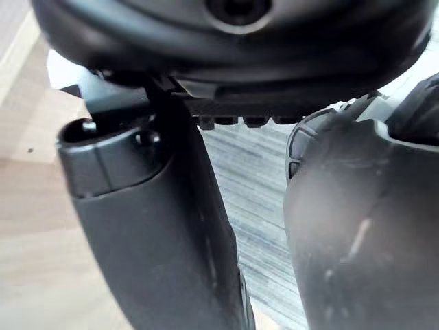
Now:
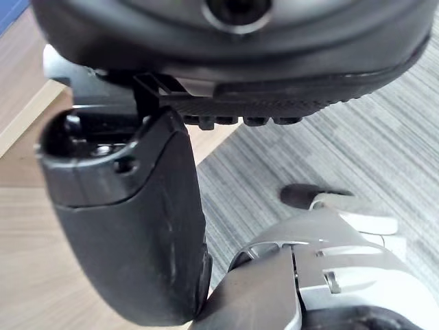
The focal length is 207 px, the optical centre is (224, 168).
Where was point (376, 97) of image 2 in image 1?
hidden
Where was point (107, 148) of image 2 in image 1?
moved
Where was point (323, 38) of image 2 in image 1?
moved
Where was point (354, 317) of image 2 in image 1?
out of view
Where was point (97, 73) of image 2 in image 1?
moved
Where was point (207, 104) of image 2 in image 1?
on the gripper
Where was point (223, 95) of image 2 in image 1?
on the gripper
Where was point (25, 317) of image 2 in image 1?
out of view
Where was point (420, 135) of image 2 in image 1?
hidden
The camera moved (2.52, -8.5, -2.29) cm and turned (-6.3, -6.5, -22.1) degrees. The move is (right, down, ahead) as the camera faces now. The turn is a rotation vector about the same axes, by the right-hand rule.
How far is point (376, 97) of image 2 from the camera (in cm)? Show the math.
Same point in image 1: hidden, so can't triangulate
Estimated depth: about 58.2 cm
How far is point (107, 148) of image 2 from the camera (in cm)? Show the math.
Same point in image 1: it moved, so can't triangulate
Estimated depth: about 4.7 cm
